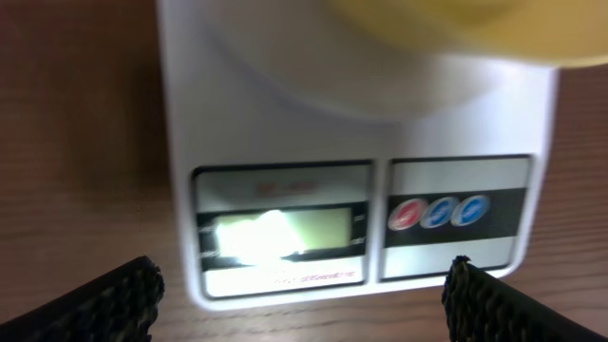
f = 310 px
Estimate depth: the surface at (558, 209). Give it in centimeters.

16.3

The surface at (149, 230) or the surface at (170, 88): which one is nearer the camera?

surface at (170, 88)

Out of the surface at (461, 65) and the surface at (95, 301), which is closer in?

surface at (95, 301)

